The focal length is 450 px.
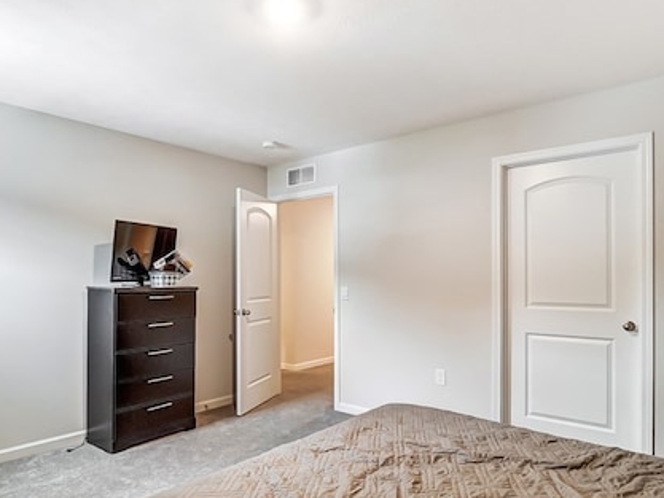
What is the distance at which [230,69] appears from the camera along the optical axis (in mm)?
2609

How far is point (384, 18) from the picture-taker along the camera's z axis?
2.15 meters

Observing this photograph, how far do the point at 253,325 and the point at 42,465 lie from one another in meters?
1.99

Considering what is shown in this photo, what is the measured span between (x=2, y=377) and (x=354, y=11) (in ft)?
10.4

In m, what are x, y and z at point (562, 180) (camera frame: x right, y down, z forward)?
(1.58, -0.46, 3.22)

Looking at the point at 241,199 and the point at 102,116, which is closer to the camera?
the point at 102,116

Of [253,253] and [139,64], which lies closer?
[139,64]

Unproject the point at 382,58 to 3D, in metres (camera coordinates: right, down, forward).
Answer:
(0.27, -1.03, 2.53)

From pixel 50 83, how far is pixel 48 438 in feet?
8.04

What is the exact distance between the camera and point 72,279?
3.32 meters

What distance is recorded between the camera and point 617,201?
118 inches

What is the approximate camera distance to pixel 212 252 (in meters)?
4.39

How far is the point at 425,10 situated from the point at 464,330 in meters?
2.28

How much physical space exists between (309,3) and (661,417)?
9.85 ft

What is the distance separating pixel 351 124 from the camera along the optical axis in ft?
11.9

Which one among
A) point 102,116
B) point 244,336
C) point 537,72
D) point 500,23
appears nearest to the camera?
point 500,23

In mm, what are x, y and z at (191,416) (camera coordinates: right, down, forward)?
(-1170, 1393, 3606)

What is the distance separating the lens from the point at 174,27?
2173mm

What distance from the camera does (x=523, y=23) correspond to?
222 centimetres

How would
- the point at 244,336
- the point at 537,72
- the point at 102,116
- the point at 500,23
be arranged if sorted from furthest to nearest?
the point at 244,336
the point at 102,116
the point at 537,72
the point at 500,23

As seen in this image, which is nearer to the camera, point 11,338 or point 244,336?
point 11,338

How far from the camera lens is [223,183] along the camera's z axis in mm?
4521

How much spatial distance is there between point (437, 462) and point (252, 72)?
7.35 ft
